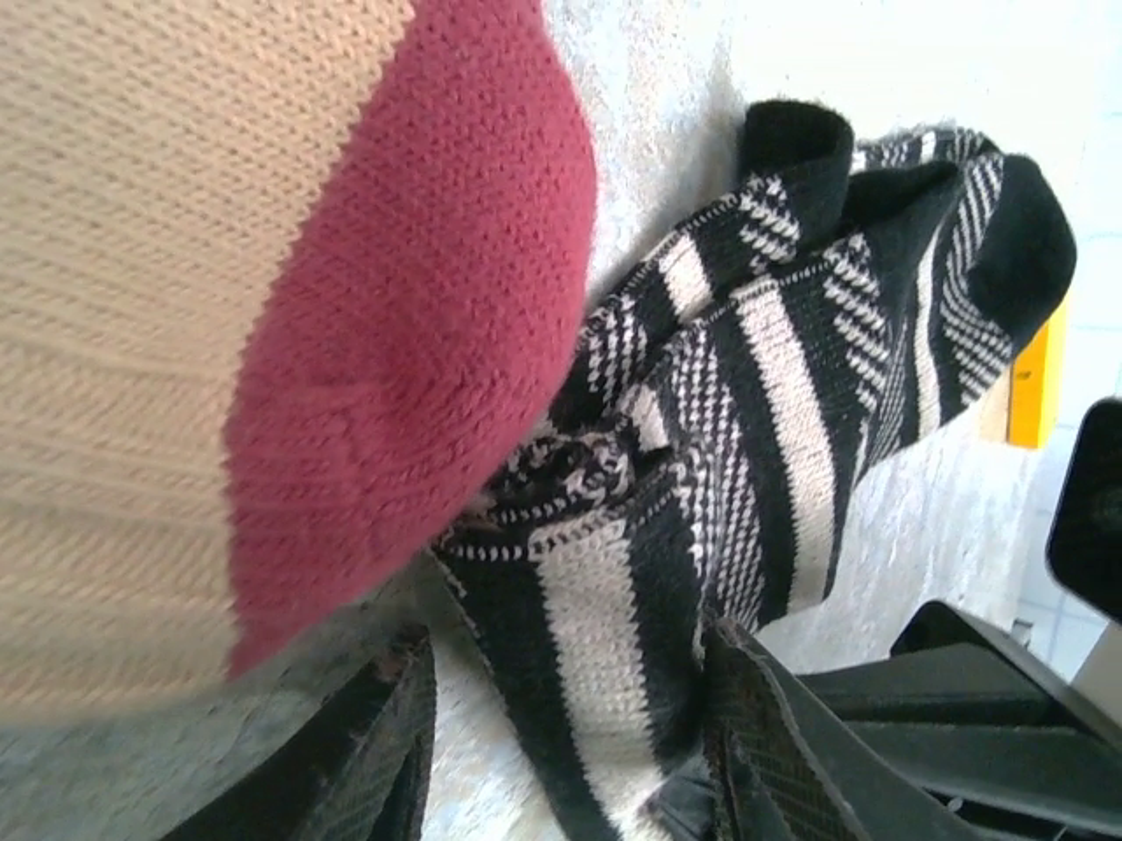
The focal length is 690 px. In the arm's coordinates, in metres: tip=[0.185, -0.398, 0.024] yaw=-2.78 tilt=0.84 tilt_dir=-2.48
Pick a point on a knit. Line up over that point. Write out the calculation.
Knit: at (828, 314)
Where the gripper would land: (568, 660)
Error right in the image ~ 0.067 m
Error up in the image ~ 0.043 m
Image right, in the arm's axes = (cos(yaw), sin(yaw)) = (cos(-2.78), sin(-2.78)) = (-0.935, -0.354)
Image up, in the arm's axes = (-sin(yaw), cos(yaw)) = (0.354, -0.935)
Move = error right * image right + error up * image up = 0.067 * (-0.935, -0.354) + 0.043 * (0.354, -0.935) = (-0.047, -0.064) m
Target = tip + move = (0.185, -0.398) + (-0.047, -0.064) = (0.138, -0.462) m
Length of the move = sqrt((-0.047)**2 + (-0.064)**2) = 0.079 m
Lined up to begin with (within 0.02 m)? 0.079 >= 0.02, so no
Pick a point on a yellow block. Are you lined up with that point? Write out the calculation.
Yellow block: at (1035, 393)
Where the gripper would land: (568, 660)
Error right in the image ~ 0.329 m
Error up in the image ~ -0.014 m (measured parallel to the ground, though from here the point appears above the landing spot)
Image right, in the arm's axes = (cos(yaw), sin(yaw)) = (cos(-2.78), sin(-2.78)) = (-0.935, -0.354)
Image up, in the arm's axes = (-sin(yaw), cos(yaw)) = (0.354, -0.935)
Move = error right * image right + error up * image up = 0.329 * (-0.935, -0.354) + (-0.014) * (0.354, -0.935) = (-0.313, -0.103) m
Target = tip + move = (0.185, -0.398) + (-0.313, -0.103) = (-0.128, -0.501) m
Length of the move = sqrt((-0.313)**2 + (-0.103)**2) = 0.330 m
Lined up (within 0.02 m)? 0.330 >= 0.02, so no
